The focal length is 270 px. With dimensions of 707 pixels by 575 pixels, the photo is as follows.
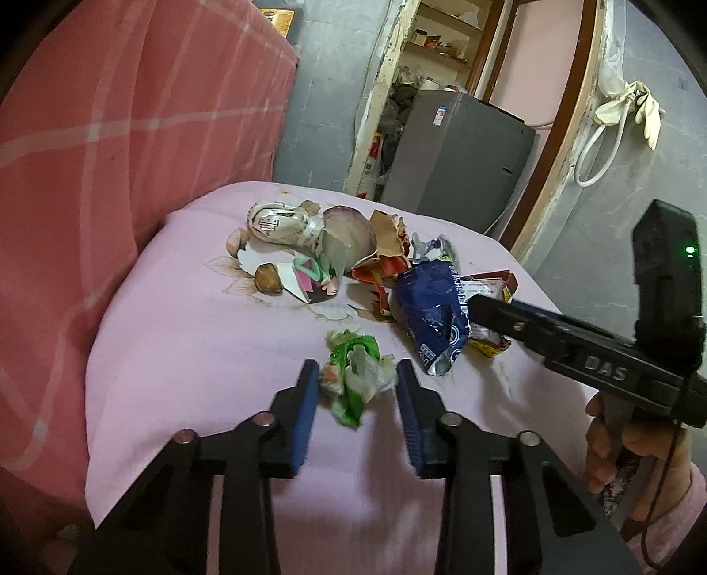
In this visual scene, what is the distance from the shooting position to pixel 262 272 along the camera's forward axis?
0.559ft

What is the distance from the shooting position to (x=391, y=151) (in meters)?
1.483

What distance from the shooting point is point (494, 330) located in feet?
0.450

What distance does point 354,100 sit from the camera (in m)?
0.568

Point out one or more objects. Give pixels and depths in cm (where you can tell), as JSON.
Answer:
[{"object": "blue bag", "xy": [435, 319], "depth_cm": 15.2}, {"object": "white printed wrapper", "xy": [278, 223], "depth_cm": 18.9}, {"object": "red plaid cloth", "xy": [110, 155]}, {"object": "grey appliance", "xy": [459, 155], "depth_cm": 99.9}, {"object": "nut shell", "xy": [268, 278], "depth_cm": 17.0}]

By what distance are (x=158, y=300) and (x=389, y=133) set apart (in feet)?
5.570

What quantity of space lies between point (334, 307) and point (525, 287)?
0.830 feet

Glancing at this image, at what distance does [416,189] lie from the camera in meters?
1.172

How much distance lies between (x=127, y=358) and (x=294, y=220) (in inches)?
5.92

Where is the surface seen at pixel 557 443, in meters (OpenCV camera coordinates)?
(0.143, 0.103, 0.131)

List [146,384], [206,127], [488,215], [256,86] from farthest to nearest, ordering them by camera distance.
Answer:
1. [488,215]
2. [256,86]
3. [206,127]
4. [146,384]

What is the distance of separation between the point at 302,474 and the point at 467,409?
0.096 m

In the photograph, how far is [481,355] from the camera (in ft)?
0.556

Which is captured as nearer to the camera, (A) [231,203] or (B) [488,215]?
(A) [231,203]

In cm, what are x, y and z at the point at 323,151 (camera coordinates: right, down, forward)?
(-8.6, -39.6, 65.4)

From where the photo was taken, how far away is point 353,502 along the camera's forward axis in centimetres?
9.1

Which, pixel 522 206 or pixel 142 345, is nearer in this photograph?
pixel 142 345

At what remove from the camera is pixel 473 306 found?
0.498 ft
